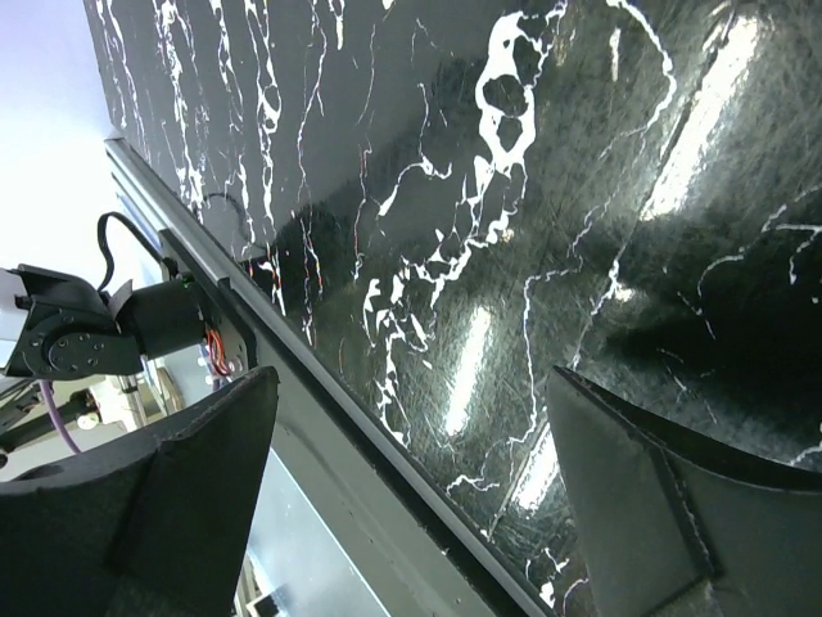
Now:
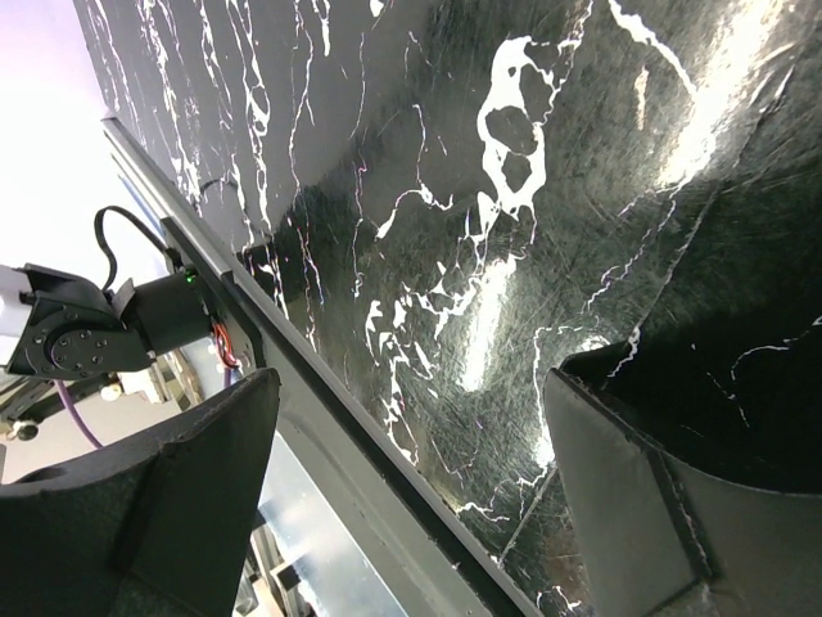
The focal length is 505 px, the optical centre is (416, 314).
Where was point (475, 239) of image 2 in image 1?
[471, 202]
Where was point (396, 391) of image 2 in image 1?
[390, 370]
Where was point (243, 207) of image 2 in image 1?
[247, 207]
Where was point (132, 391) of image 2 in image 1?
[110, 421]
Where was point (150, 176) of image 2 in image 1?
[151, 190]
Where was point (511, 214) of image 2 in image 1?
[505, 172]
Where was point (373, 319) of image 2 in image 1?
[371, 299]
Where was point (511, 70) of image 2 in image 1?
[506, 42]
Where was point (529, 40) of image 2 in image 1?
[521, 14]
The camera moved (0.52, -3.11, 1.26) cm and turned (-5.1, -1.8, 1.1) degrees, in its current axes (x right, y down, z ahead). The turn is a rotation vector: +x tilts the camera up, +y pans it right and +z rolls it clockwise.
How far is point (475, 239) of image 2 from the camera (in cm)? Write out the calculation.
In image 1: (471, 202)
Lens distortion: small
With the camera's turn undone = (471, 202) rotated by (5.1, 1.8, -1.1) degrees = (486, 152)
Shift in y = 152 − 239 = -87 px
Pixels from centre = 152 − 314 = -162 px
Depth = (focal length × move down − pixels from centre × move ahead) ÷ shift = (505 × (-3.11) − (-162) × 1.26) ÷ (-87) = (-1570.55 − (-204.12)) ÷ (-87) = -1366.43 ÷ (-87) = 15.7 cm
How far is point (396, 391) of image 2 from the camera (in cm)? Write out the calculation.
In image 1: (390, 370)
Lens distortion: small
With the camera's turn undone = (390, 370) rotated by (5.1, 1.8, -1.1) degrees = (407, 325)
Shift in y = 325 − 391 = -66 px
Pixels from centre = 325 − 314 = 11 px
Depth = (focal length × move down − pixels from centre × move ahead) ÷ shift = (505 × (-3.11) − 11 × 1.26) ÷ (-66) = (-1570.55 − 13.86) ÷ (-66) = -1584.41 ÷ (-66) = 24.0 cm
